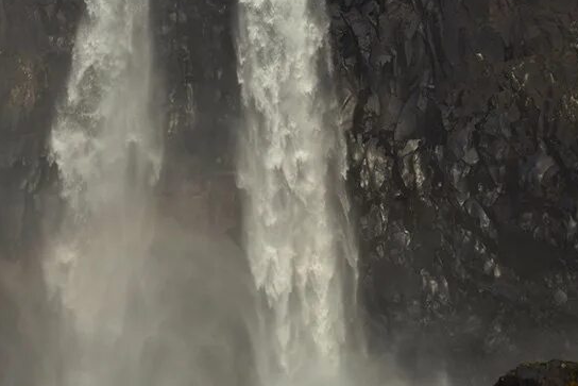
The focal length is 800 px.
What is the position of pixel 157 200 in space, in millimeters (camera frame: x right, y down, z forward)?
(-6880, 349, 41212)

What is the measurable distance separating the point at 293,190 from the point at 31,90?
14.5m

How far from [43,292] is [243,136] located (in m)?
12.8

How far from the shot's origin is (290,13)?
4251 centimetres

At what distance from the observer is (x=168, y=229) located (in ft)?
133

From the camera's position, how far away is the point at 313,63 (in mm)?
41928

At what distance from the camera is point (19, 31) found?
133ft

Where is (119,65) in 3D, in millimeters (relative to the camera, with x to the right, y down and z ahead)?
(-9252, -6967, 42508)

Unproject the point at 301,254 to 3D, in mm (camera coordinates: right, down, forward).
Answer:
(544, 2973, 39395)

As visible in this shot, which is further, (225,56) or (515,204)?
(225,56)

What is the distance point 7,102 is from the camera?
39266 millimetres

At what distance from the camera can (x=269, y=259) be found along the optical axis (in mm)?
39503

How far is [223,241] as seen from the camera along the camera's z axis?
40.2 metres

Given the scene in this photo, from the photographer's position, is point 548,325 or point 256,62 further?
point 256,62

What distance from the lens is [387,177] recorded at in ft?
128

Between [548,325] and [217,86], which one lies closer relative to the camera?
[548,325]

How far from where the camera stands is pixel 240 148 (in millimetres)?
41571

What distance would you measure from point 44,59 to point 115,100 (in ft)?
14.1

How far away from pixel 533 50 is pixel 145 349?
2285 cm

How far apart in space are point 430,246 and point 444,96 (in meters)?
7.19

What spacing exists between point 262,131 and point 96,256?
10651 mm
